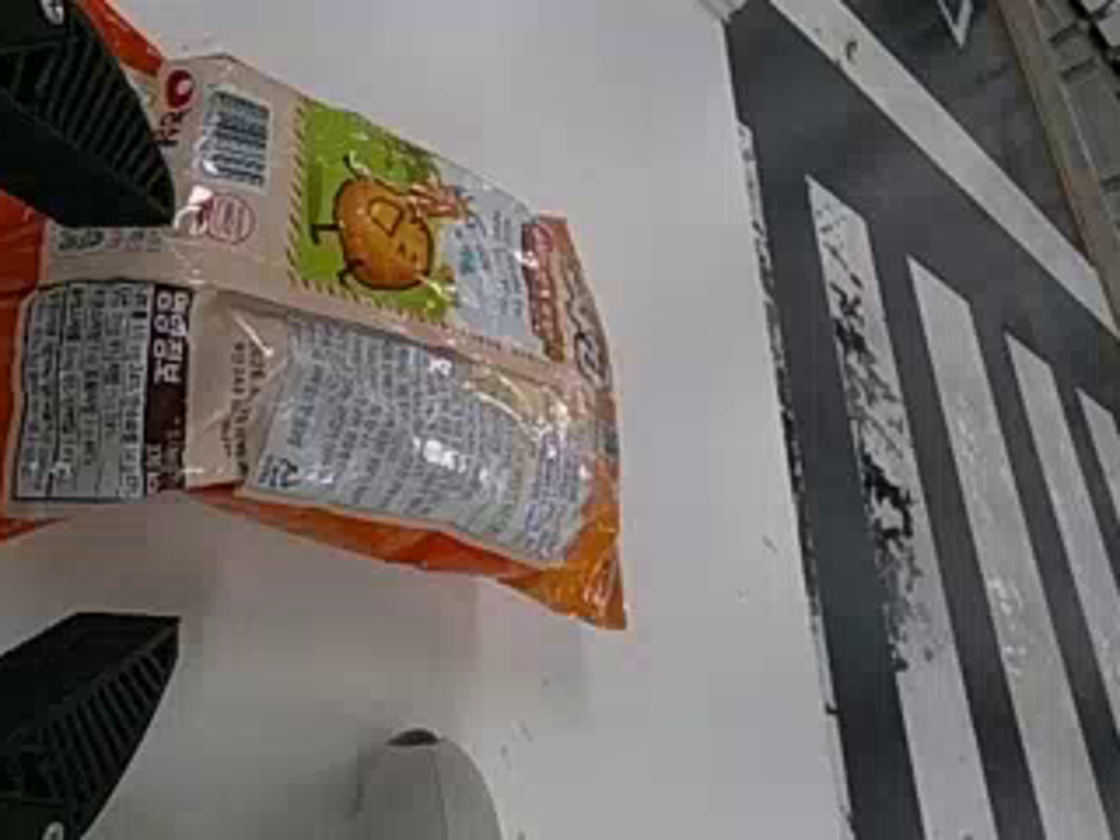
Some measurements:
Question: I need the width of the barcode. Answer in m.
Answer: I'd put it at 0.016 m.

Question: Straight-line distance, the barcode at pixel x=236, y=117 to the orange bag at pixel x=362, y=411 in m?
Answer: roughly 0.090 m

